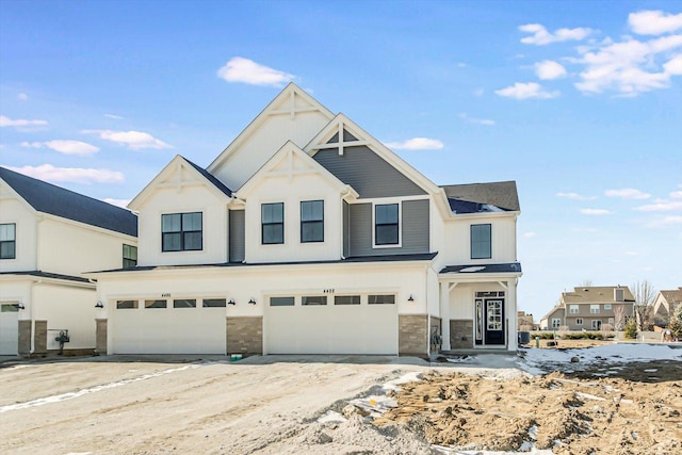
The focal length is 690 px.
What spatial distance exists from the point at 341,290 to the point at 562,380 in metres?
8.13

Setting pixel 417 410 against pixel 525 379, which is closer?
pixel 417 410

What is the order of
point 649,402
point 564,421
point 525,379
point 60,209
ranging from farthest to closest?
1. point 60,209
2. point 525,379
3. point 649,402
4. point 564,421

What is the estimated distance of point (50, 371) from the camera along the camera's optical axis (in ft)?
67.3

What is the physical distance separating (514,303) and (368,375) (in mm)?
10211

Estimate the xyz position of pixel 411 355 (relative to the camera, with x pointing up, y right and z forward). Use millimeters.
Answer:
(-4106, 2275, 22000)

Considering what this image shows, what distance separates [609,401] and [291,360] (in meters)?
10.3

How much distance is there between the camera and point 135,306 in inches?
1000

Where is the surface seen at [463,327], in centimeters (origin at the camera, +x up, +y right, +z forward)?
(-392, 477, 2678)

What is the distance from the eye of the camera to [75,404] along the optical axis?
14281 millimetres

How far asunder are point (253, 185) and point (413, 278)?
271 inches

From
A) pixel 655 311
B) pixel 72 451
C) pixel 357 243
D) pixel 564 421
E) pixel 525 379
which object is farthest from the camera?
pixel 655 311

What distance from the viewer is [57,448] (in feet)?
32.2

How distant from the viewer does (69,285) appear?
28.2 meters

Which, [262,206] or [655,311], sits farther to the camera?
[655,311]

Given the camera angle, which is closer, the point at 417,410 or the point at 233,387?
the point at 417,410

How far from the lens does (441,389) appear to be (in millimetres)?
14898

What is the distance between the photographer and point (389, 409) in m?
12.5

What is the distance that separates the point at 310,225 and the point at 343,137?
363cm

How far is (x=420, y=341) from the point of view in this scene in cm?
2194

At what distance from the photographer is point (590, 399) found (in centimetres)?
1459

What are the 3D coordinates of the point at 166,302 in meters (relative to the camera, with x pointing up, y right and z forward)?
(-2.73, -6.38, 25.08)

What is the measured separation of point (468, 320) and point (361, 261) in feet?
21.0
